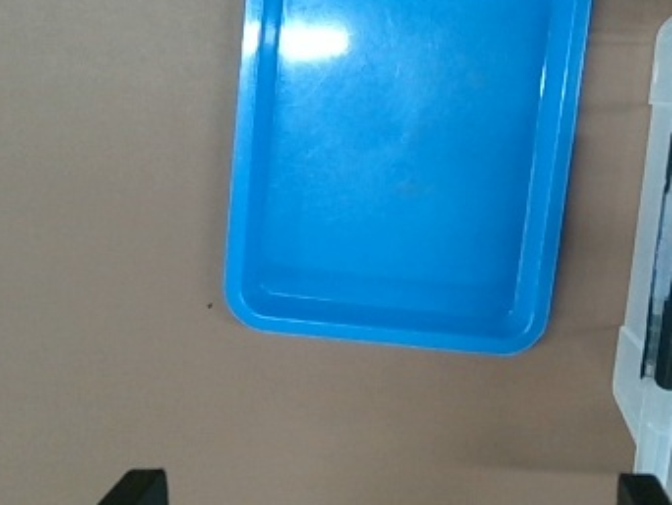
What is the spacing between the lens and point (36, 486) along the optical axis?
0.705 meters

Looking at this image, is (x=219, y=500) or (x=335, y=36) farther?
(x=219, y=500)

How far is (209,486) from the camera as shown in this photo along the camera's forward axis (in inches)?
27.27

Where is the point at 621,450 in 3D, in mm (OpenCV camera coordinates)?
(254, 177, 654)

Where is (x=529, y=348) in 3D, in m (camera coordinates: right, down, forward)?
(0.167, 0.083, 0.644)

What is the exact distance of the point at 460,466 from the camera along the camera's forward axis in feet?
2.197

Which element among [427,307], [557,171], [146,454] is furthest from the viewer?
[146,454]

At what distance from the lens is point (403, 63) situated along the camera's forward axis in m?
0.609

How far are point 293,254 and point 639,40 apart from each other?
0.335 metres

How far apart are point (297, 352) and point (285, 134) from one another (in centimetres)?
18.5

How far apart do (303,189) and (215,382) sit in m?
0.184

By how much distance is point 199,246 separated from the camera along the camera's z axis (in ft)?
2.144

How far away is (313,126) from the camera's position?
624 mm

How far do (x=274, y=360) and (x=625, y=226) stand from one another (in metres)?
0.320

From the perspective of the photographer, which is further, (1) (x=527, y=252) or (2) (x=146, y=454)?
(2) (x=146, y=454)

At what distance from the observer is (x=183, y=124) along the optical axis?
0.636 m

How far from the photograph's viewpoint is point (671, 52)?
556mm

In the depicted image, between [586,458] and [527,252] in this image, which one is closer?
[527,252]

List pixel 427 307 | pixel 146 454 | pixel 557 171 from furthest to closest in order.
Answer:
pixel 146 454 → pixel 427 307 → pixel 557 171

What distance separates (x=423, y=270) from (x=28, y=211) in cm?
32.8

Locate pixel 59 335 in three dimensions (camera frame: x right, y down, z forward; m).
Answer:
(-0.229, 0.069, 0.678)

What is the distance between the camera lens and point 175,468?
2.270 feet

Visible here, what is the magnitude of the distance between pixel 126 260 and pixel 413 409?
273 millimetres
